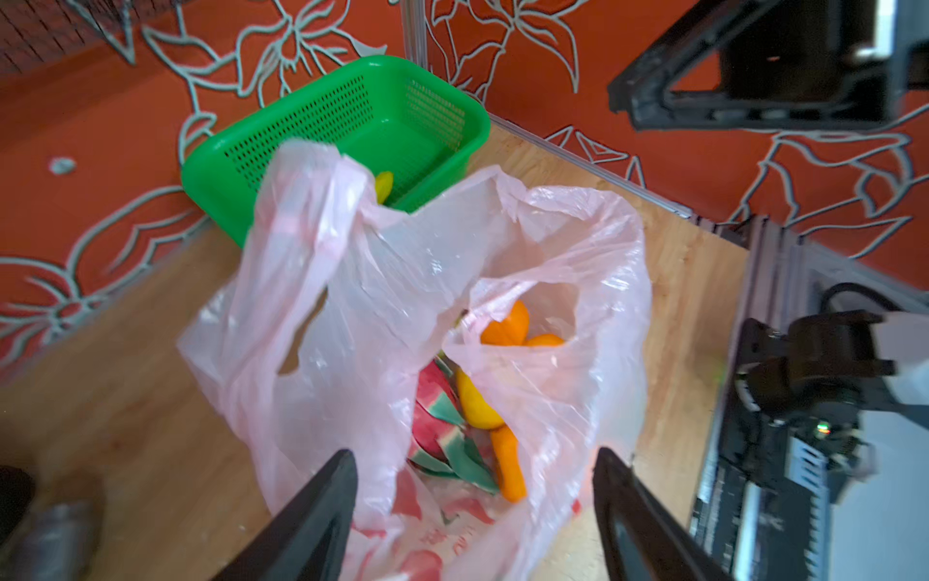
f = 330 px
<question>does the gripper's pointing line pass within 3 centimetres of the plastic bag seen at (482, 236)</question>
<answer>yes</answer>
<question>tcp to the plastic bag along the approach axis, how far
[centimetres] No need to be exact. Spell it out.</question>
<answer>twenty-one centimetres</answer>
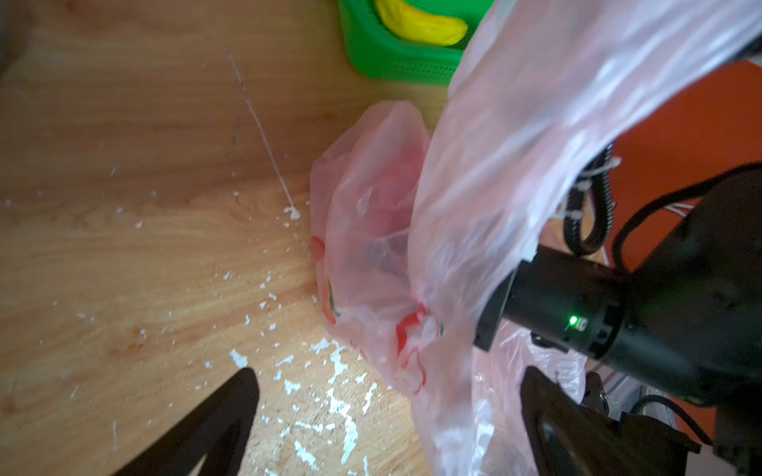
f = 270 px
<question>tcp to the yellow fruit along the approach axis, how far
[centimetres] No need to be exact. Spell it out.</question>
<answer>thirty-seven centimetres</answer>
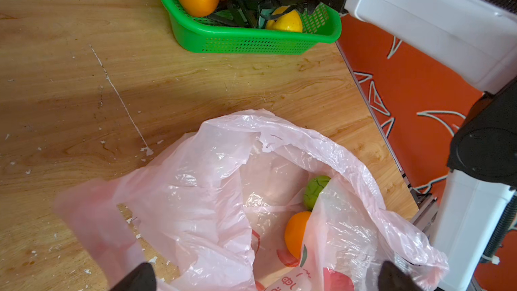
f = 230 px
<question>tcp to the crinkled pink plastic bag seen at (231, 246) along the approach axis, how far
[centimetres] No need to be exact. Spell it out.</question>
<answer>ten centimetres</answer>
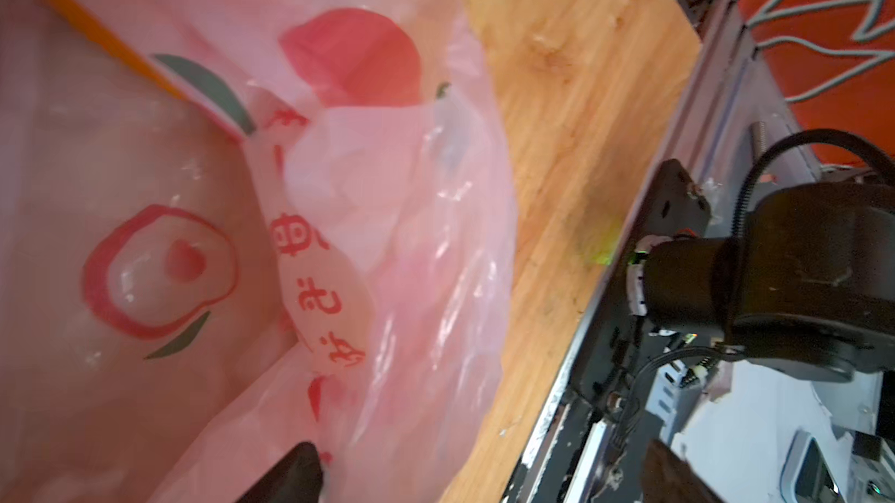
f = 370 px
<question>tcp to the greenish tint seen at (183, 341) along the approach axis, how far
[centimetres] No need to be exact. Spell it out.</question>
<answer>five centimetres</answer>
